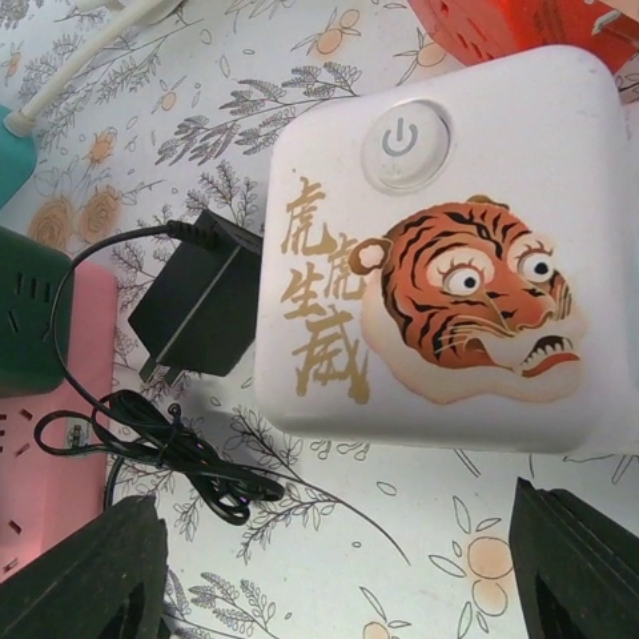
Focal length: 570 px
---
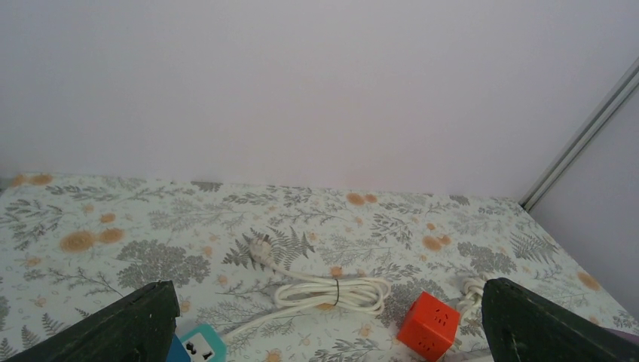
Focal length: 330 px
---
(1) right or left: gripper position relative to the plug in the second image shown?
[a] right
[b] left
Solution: [b] left
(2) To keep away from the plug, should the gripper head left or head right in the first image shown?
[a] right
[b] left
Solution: [a] right
